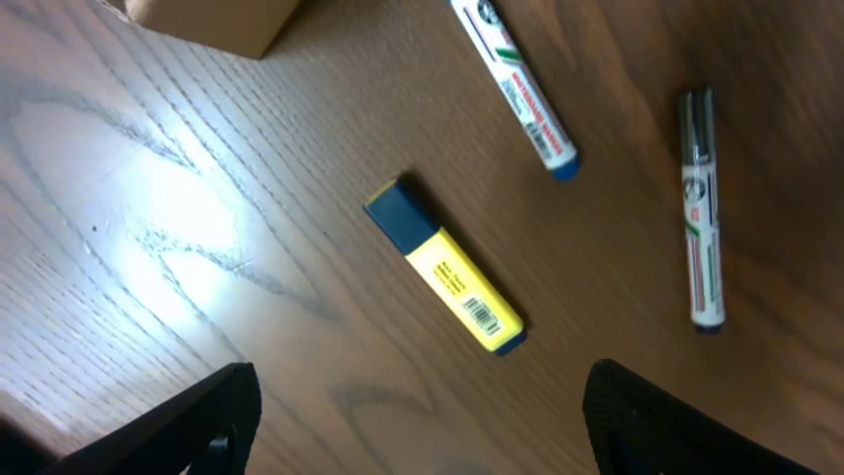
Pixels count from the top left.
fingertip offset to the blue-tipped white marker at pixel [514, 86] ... right: 4.4 centimeters, up: 5.2 centimeters and forward: 13.9 centimeters
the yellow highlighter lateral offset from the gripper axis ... right: 1.4 centimeters
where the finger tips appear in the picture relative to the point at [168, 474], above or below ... above
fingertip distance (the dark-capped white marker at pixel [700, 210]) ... 19.8 centimeters
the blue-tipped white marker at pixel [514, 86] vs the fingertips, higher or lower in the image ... higher
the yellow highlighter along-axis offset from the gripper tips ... 12.2 centimeters
